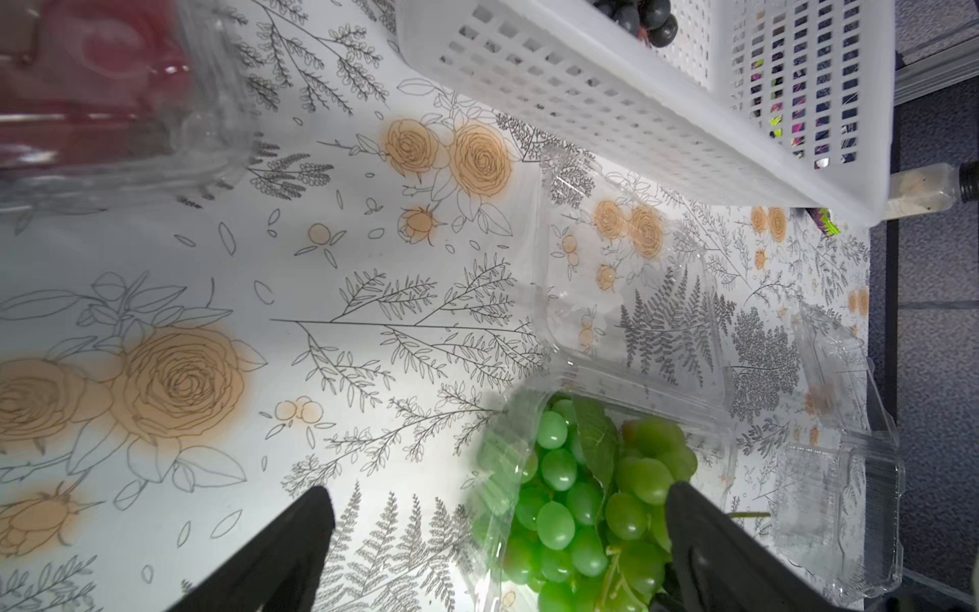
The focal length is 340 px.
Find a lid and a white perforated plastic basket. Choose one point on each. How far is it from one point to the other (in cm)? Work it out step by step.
Lid: at (627, 296), depth ≈ 25.9 cm
White perforated plastic basket: at (803, 56), depth ≈ 26.8 cm
Difference in the image plane ≈ 22.6 cm
Depth difference = 26.8 - 25.9 = 0.9 cm
Straight-line distance = √(difference in the image plane² + depth difference²) = √(22.6² + 0.9²) = 22.6 cm
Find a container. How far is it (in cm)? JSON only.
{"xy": [127, 120], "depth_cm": 9.4}
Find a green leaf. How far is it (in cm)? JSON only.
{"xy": [603, 466], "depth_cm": 17.8}
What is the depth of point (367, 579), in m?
0.167
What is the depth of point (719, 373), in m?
0.314
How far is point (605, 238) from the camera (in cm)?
25.0
